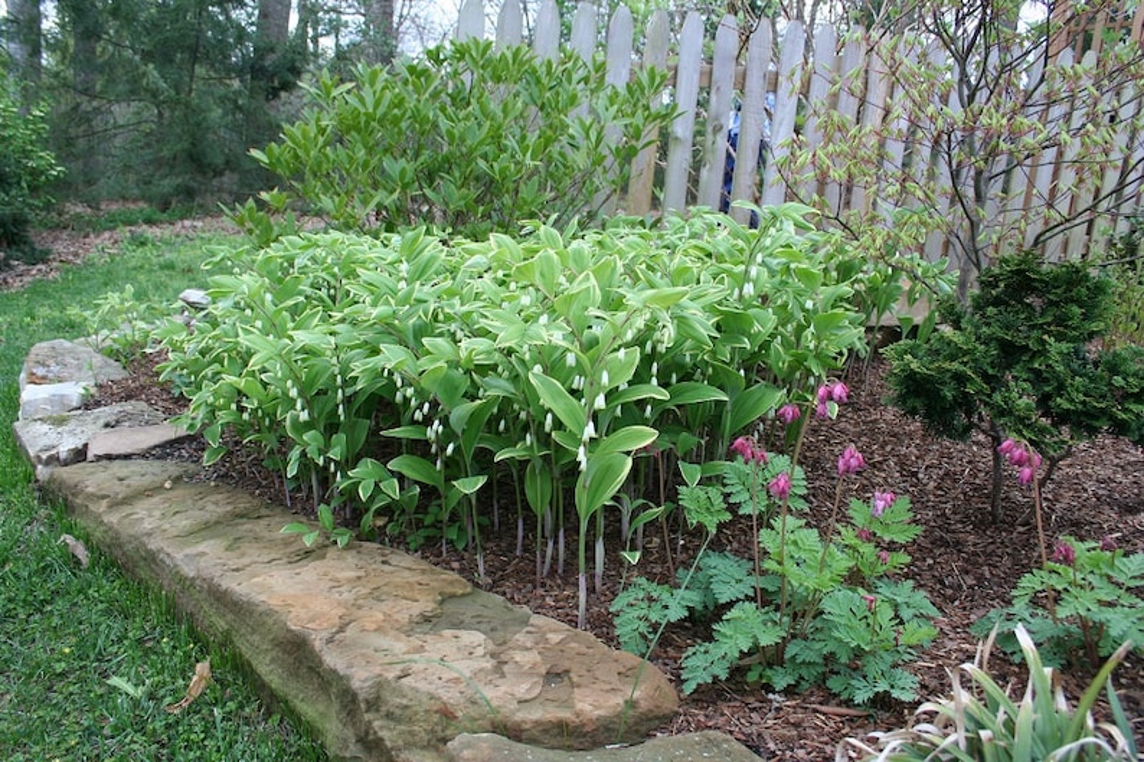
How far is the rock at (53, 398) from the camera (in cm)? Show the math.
Opposite edges: (19, 399), (88, 394)
Physical size ≈ 34.7 cm
Apparent size = √((88 − 19)² + (399 − 394)²) = 69 px
Focal length ≈ 870 px
Distance = focal length × physical size ÷ apparent size = 870 × 34.7 ÷ 69 = 437.5 cm
